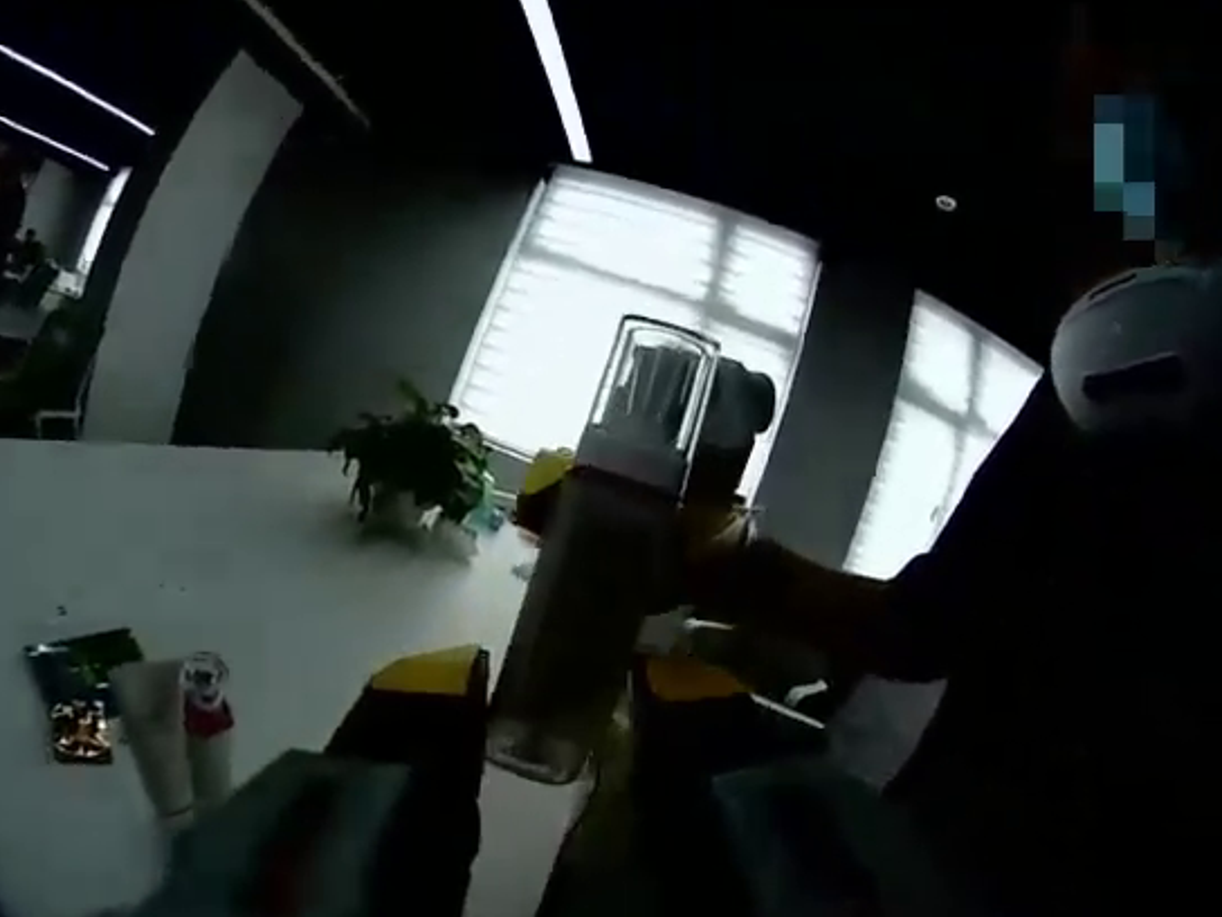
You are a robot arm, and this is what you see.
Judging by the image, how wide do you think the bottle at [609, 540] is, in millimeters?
31 mm

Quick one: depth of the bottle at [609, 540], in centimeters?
10.2 cm

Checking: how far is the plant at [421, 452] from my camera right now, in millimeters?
1056 mm

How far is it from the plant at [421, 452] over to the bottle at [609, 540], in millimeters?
1010 mm

